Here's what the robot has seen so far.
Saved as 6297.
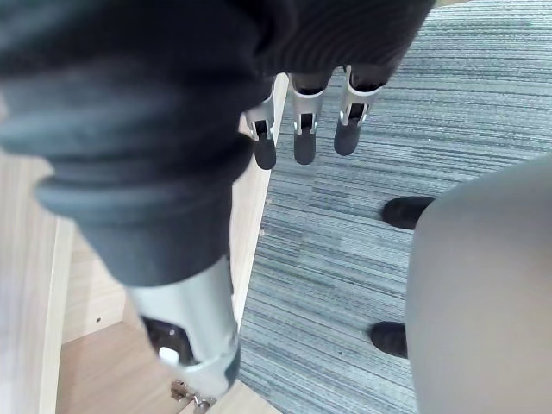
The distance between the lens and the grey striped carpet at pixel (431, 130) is 21 inches.
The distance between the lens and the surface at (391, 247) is 22 inches.
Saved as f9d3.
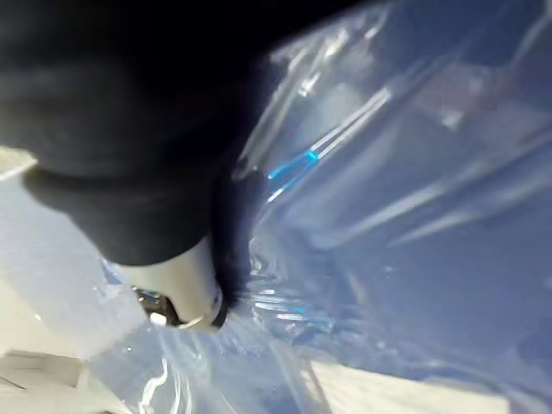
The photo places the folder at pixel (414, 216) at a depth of 5 inches.
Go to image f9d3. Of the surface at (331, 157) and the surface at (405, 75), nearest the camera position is the surface at (405, 75).
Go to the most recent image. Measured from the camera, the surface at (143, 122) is 4 inches away.
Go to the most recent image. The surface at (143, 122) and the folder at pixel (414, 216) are 5 inches apart.
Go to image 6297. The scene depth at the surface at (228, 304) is 3 inches.
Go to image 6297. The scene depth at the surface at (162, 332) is 3 inches.
